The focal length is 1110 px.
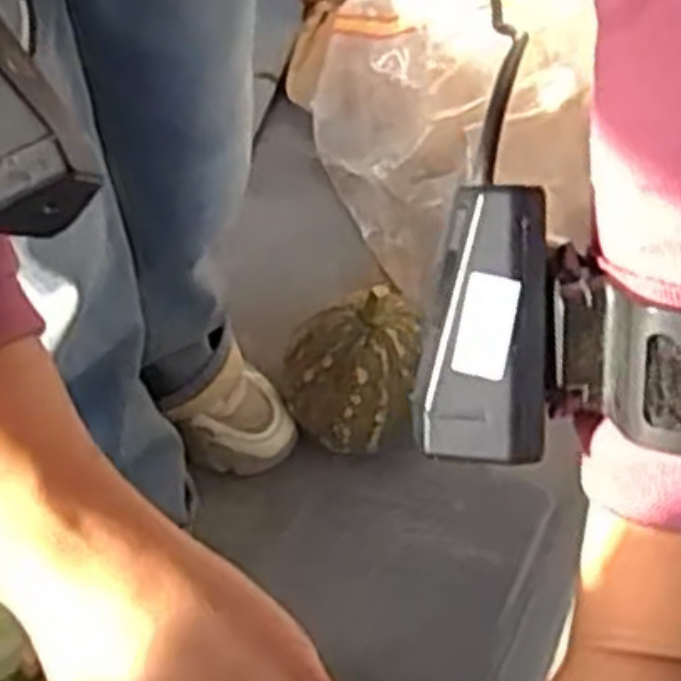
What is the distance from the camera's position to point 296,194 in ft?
4.44

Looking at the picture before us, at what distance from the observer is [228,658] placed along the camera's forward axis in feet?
0.85

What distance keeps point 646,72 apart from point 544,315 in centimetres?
6.3

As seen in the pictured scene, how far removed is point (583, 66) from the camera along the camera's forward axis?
1.18 metres

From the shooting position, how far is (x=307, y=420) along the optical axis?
1.06m

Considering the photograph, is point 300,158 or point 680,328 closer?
point 680,328

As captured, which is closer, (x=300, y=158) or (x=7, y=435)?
(x=7, y=435)

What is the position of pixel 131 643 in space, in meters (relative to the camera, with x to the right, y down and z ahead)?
(-0.048, 0.069, 0.260)

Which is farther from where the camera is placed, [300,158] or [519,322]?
[300,158]

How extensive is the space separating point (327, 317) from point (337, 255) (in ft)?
1.09

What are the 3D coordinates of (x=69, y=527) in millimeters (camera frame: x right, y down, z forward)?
(-64, 44, 267)

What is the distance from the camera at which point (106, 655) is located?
0.26 m

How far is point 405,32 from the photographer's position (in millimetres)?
1283

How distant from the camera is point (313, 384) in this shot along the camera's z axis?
1.04 m

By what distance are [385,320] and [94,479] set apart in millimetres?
740

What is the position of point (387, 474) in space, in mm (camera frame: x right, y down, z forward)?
(46, 130, 1091)

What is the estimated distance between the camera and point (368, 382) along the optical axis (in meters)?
1.03

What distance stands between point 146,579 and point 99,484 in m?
0.03

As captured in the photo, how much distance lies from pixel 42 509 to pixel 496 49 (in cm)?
104.4

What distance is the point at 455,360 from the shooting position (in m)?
0.27
